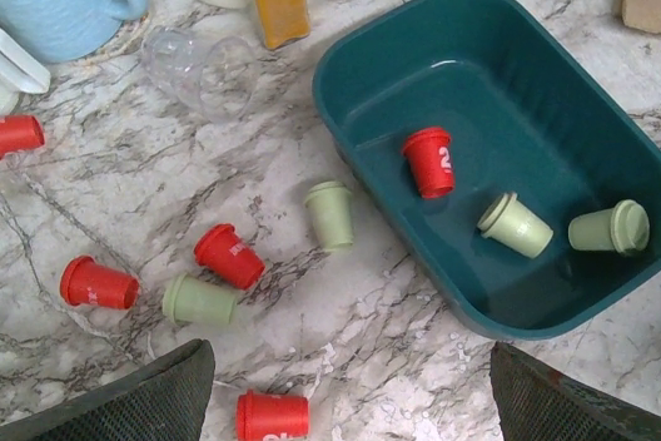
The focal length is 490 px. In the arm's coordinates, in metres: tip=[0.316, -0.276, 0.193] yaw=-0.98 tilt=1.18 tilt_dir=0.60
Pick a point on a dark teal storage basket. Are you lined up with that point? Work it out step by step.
Dark teal storage basket: at (462, 62)
Spot straight below the gripper: (350, 404)
Error right in the picture ≈ 0.090 m
Error up in the picture ≈ 0.270 m
Picture right, in the arm's axes = (cos(yaw), sin(yaw)) = (cos(-0.98), sin(-0.98)) = (0.557, -0.830)
Picture up, in the arm's axes = (-sin(yaw), cos(yaw)) = (0.830, 0.557)
Move = error right × picture right + error up × picture up = 0.090 × (0.557, -0.830) + 0.270 × (0.830, 0.557) = (0.274, 0.076) m
Target = tip + move = (0.316, -0.276) + (0.274, 0.076) = (0.590, -0.200) m
Length of the move = √(0.274² + 0.076²) = 0.284 m
Lined up (within 0.02 m)? 0.284 ≥ 0.02, so no
